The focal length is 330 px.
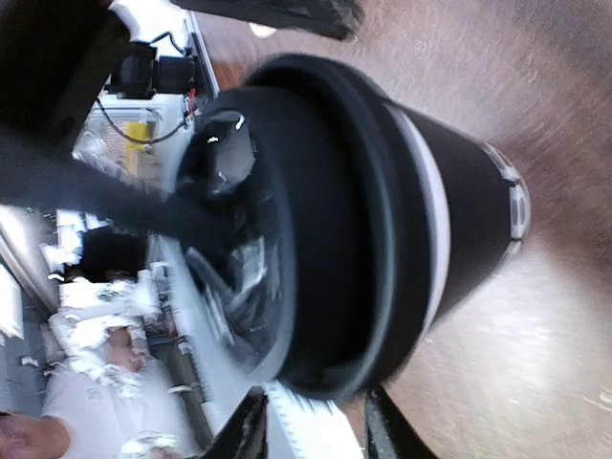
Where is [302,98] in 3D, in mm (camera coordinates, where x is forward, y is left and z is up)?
(61, 2, 26)

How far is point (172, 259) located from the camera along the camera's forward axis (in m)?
0.674

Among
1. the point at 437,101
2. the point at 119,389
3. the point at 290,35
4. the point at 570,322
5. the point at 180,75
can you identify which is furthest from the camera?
the point at 119,389

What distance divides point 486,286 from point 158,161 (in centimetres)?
76.9

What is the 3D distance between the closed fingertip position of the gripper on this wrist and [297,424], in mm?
264

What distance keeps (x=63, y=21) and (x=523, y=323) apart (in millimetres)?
217

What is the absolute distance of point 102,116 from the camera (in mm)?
629

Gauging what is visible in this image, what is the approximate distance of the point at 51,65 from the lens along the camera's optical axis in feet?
0.234

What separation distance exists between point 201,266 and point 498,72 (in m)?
0.149

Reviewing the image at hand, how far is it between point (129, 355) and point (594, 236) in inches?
44.54

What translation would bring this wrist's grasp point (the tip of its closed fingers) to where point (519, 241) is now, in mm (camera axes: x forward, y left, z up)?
(33, -92, 48)

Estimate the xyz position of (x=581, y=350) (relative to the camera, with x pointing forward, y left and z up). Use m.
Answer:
(0.101, -0.120, -0.054)

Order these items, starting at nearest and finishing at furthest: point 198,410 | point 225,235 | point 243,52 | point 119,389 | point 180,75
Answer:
point 225,235 < point 243,52 < point 180,75 < point 198,410 < point 119,389

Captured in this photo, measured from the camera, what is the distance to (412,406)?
0.603ft

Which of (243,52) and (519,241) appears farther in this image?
(243,52)

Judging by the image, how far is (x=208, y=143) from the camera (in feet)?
0.245

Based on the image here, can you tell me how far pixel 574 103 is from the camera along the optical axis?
0.319 feet

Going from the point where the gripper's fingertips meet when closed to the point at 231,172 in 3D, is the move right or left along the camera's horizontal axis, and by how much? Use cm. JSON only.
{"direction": "left", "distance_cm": 1.9}

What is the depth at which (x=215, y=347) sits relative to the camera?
496mm

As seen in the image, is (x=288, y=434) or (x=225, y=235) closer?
(x=225, y=235)

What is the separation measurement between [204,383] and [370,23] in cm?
69.5

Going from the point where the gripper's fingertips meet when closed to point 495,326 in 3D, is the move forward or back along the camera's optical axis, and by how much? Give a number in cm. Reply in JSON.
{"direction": "forward", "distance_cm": 4.6}

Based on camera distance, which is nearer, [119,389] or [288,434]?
[288,434]

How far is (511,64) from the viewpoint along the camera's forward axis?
117 mm

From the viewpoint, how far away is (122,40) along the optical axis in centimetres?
9.1

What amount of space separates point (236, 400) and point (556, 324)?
47.0 cm

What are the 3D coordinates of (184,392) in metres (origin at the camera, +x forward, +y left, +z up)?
(0.828, 0.376, -0.490)
